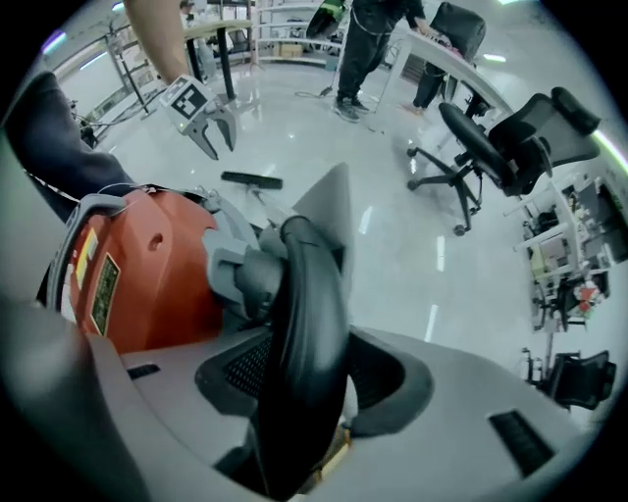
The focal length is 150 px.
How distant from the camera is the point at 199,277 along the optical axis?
85 mm

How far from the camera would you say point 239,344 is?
0.234 feet

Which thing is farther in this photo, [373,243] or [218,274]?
[373,243]

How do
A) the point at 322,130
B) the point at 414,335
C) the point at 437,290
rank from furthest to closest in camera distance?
the point at 322,130
the point at 437,290
the point at 414,335

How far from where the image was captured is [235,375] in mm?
61

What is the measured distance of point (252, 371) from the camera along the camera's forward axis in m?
0.076

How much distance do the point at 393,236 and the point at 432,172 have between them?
2.535ft

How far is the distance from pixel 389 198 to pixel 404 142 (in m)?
0.751

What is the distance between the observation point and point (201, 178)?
0.586 metres

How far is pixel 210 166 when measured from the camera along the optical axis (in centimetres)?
61.7

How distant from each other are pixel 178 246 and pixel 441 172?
1486 millimetres

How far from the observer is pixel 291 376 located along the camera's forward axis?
0.083m

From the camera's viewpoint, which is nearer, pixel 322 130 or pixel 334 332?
pixel 334 332

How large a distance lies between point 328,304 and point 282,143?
3.022ft

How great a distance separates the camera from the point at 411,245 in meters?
0.595

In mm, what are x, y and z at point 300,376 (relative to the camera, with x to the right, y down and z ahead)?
(-8, 81, 82)

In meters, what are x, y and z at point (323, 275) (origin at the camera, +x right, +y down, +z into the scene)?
(0.008, 0.014, 0.101)
